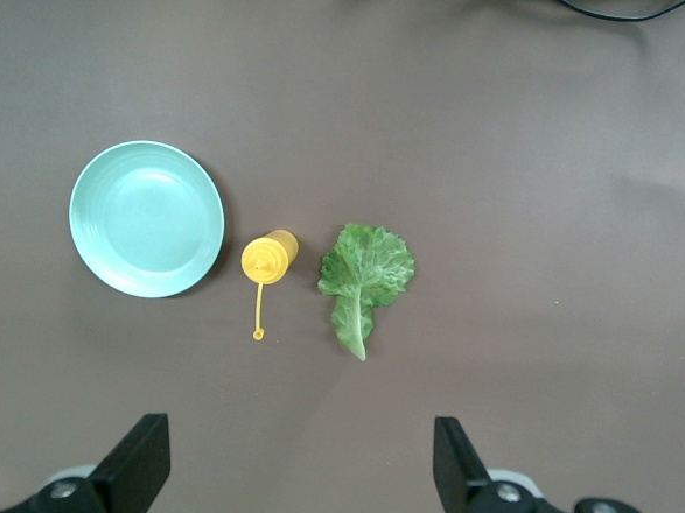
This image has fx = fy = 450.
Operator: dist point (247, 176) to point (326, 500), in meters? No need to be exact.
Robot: Around 0.48 m.
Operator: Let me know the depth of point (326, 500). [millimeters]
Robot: Around 651 mm.
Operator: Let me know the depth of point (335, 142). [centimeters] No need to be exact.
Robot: Estimated at 58 cm.
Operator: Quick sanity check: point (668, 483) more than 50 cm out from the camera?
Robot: yes
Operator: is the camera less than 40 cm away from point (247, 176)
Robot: no
